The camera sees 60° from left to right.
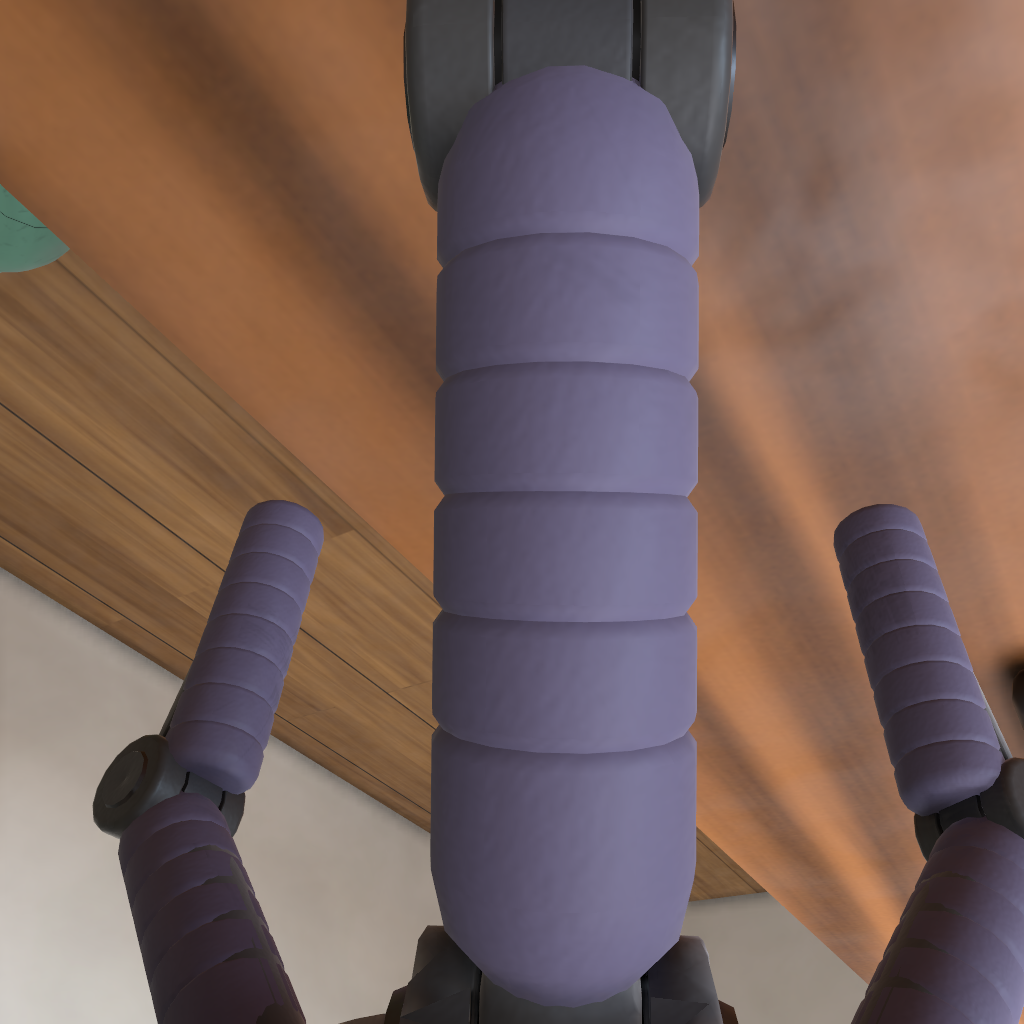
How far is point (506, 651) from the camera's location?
0.134ft

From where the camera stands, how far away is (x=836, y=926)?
17.95 inches

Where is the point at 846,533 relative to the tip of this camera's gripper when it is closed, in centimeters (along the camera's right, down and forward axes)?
(4.5, 2.1, 1.3)

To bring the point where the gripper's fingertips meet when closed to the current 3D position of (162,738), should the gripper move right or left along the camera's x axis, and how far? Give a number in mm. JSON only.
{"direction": "left", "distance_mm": 58}

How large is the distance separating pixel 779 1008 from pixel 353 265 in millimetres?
2696

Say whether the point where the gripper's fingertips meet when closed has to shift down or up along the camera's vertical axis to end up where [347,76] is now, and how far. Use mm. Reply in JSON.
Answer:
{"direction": "up", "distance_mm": 55}

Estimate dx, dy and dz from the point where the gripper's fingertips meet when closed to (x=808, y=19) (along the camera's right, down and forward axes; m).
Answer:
(0.037, -0.058, 0.006)

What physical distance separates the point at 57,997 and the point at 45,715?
0.455m

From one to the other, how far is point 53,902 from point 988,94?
68.26 inches

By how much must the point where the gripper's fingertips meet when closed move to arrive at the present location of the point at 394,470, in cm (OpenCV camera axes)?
(-3.8, 0.8, 8.9)

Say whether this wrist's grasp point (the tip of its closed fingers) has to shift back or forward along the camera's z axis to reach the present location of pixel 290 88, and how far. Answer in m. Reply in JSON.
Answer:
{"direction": "forward", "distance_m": 0.019}

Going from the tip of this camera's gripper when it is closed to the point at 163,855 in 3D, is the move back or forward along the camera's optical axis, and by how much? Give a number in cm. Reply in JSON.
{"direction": "back", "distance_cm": 2.2}

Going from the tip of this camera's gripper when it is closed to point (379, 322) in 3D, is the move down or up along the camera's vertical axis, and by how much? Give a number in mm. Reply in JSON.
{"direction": "up", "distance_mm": 22}

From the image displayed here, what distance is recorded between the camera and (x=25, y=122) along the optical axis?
0.158 meters

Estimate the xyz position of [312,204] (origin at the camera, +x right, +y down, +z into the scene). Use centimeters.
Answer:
(-3.7, -5.8, 16.7)

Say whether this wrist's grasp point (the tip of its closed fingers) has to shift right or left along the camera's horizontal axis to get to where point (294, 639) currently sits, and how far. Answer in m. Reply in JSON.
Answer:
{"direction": "left", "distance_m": 0.044}

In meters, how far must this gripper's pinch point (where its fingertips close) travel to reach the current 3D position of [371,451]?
0.095

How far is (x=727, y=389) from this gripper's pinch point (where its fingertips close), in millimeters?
74

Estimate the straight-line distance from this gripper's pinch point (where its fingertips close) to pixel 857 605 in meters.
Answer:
0.055

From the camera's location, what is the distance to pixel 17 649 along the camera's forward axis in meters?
1.562
